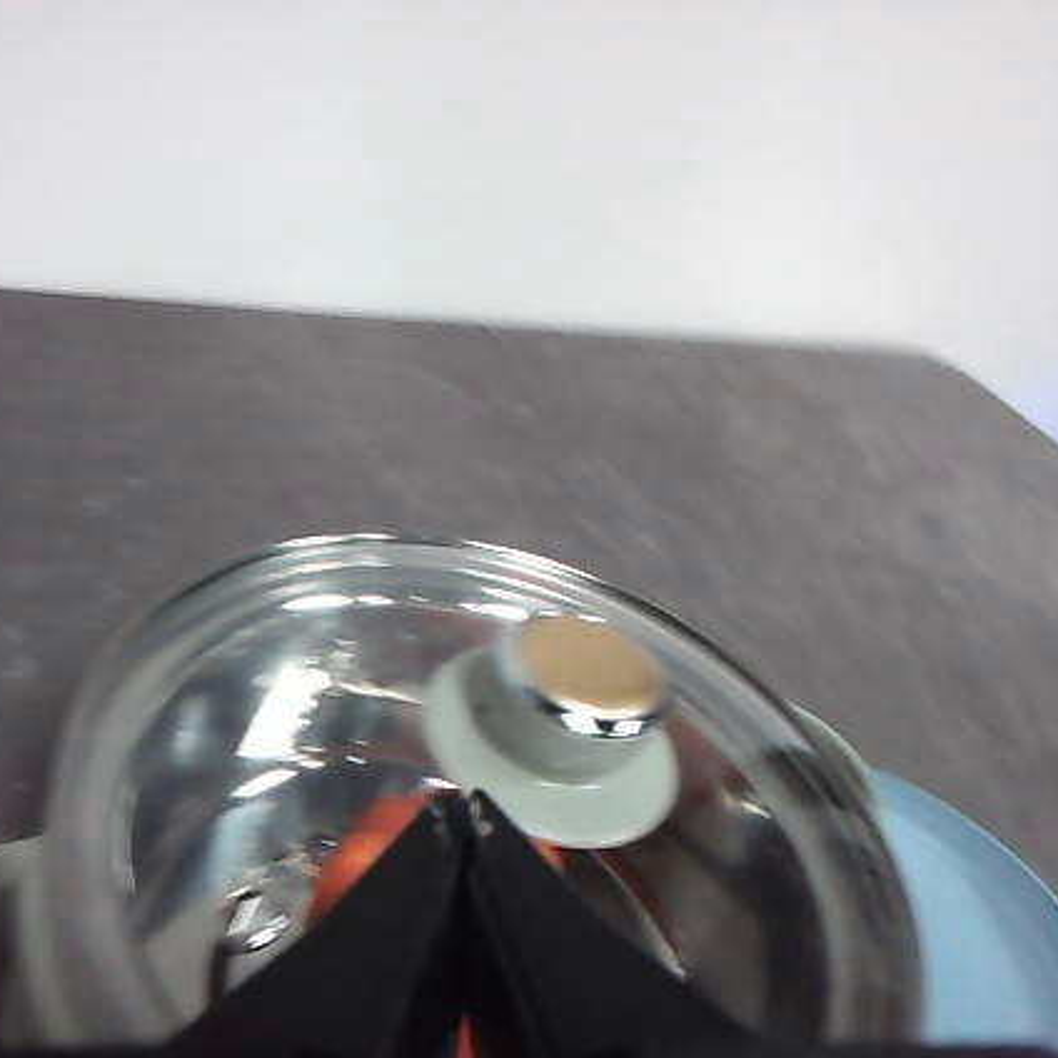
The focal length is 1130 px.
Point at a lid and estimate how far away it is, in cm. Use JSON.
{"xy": [467, 752], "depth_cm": 28.1}
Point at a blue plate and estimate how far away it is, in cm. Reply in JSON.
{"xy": [991, 926], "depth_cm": 52.9}
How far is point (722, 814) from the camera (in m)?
0.372
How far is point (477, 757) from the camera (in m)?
0.279
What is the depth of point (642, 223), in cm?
87.9
